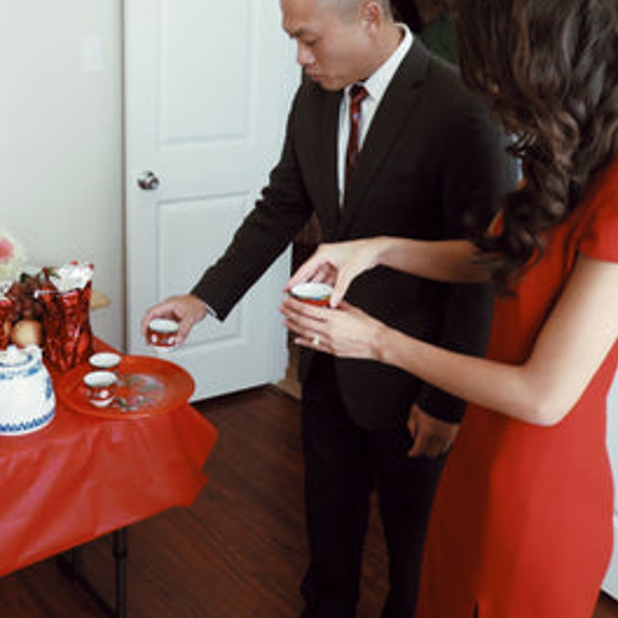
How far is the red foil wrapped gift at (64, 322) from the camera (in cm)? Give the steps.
Endpoints: (55, 289), (60, 373)
Physical span: about 18.6 cm
Span in pixels = sqrt((60 - 55)^2 + (373 - 289)^2) = 84 px
Focal length: about 820 px
Depth = focal length * physical span / span in pixels = 820 * 18.6 / 84 = 181.6 cm
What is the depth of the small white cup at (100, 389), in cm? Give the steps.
Endpoints: (100, 370), (100, 408)
Physical span: about 7.5 cm
Span in pixels = 408 - 370 = 38 px
Depth = focal length * physical span / span in pixels = 820 * 7.5 / 38 = 161.8 cm
